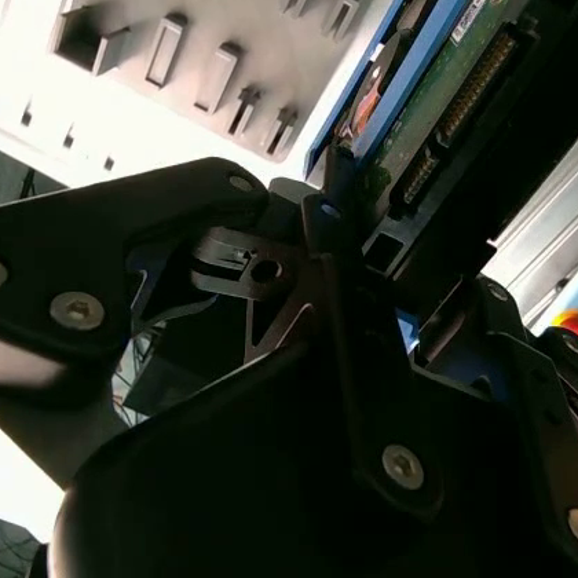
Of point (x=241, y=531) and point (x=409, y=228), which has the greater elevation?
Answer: point (x=241, y=531)
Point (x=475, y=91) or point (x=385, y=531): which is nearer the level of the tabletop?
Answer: point (x=475, y=91)
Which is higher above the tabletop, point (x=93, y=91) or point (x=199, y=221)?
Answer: point (x=199, y=221)
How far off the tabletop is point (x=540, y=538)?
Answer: 403 mm
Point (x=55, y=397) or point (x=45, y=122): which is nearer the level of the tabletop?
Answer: point (x=45, y=122)
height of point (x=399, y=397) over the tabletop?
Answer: 390 mm
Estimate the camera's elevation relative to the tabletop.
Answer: 446 mm
